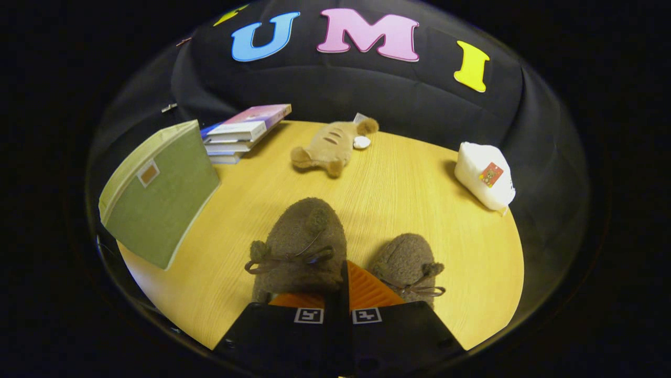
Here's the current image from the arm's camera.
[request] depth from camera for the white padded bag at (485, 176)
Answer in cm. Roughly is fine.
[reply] approximately 25 centimeters
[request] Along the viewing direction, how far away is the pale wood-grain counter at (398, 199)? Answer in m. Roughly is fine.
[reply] approximately 0.31 meters
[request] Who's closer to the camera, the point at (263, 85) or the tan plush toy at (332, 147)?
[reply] the tan plush toy at (332, 147)
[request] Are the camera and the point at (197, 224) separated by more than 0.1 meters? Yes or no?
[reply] yes
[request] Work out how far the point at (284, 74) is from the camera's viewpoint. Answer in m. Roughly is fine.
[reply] approximately 0.47 meters
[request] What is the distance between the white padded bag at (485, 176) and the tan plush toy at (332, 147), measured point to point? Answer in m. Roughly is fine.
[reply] approximately 0.32 meters
